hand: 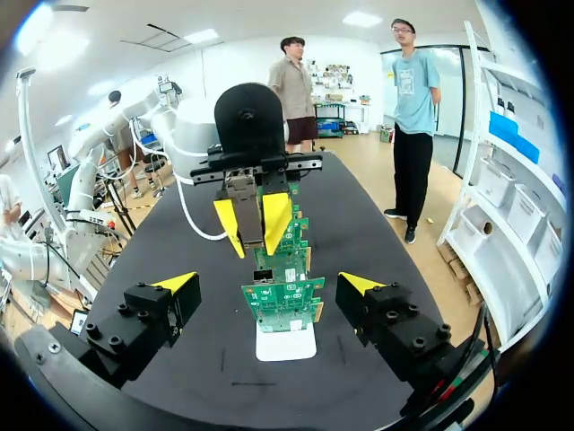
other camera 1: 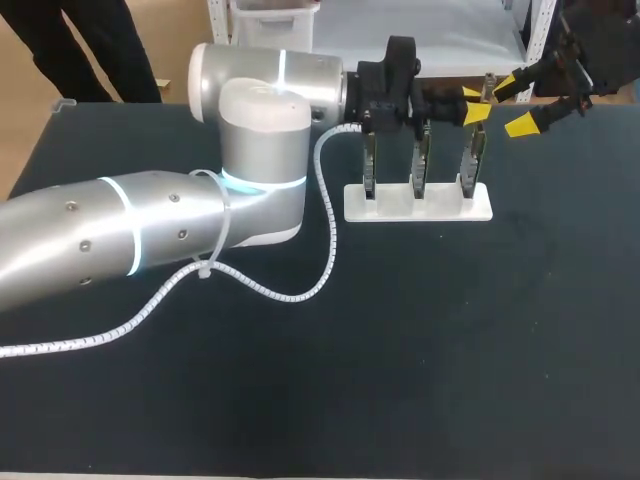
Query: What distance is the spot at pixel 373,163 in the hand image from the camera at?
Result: 242.8 centimetres
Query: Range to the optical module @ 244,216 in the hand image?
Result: 10.5 centimetres
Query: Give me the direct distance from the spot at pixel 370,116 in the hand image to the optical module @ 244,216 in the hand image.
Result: 486.5 centimetres
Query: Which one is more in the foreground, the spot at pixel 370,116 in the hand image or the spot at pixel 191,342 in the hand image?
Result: the spot at pixel 191,342 in the hand image
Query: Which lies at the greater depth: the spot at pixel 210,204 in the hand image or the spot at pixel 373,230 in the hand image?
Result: the spot at pixel 210,204 in the hand image
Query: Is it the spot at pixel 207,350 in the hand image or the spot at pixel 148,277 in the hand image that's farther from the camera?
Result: the spot at pixel 148,277 in the hand image
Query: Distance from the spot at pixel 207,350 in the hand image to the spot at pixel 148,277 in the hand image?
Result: 21.5 centimetres
